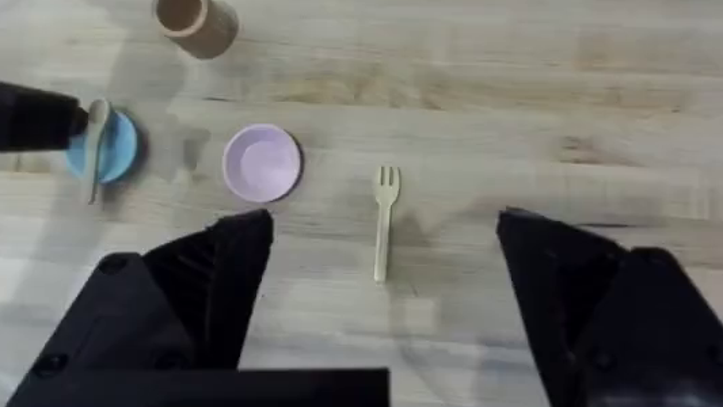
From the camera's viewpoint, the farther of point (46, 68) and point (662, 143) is point (46, 68).
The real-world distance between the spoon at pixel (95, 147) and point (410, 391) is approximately 39.7 cm.
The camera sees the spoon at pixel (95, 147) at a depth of 51.3 cm.
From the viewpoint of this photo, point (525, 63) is 48.2 cm away.
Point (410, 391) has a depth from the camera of 47.7 cm.
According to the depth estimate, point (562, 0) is 48.1 cm from the camera.
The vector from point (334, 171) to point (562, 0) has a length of 28.5 cm.
